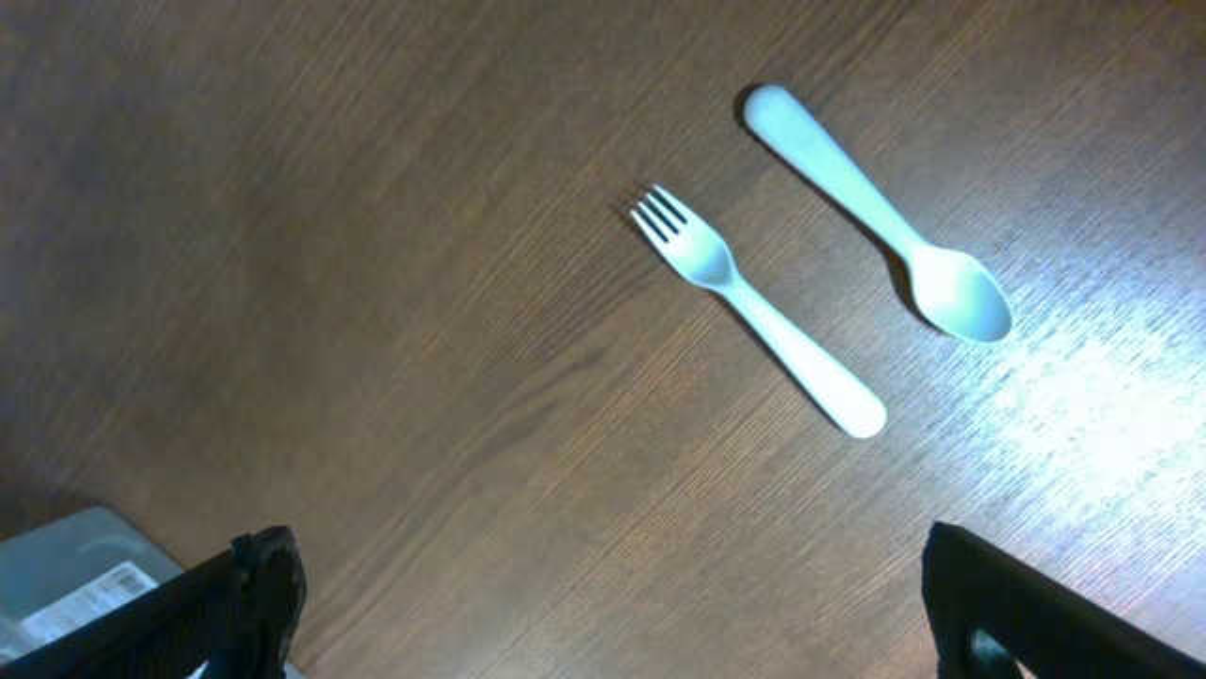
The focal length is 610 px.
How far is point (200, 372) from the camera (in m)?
0.328
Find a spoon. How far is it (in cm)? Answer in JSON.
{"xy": [961, 300], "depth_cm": 28.4}
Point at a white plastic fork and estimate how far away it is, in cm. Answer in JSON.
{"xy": [688, 244], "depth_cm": 29.2}
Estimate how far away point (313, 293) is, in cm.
31.6
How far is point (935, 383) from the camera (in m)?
0.297
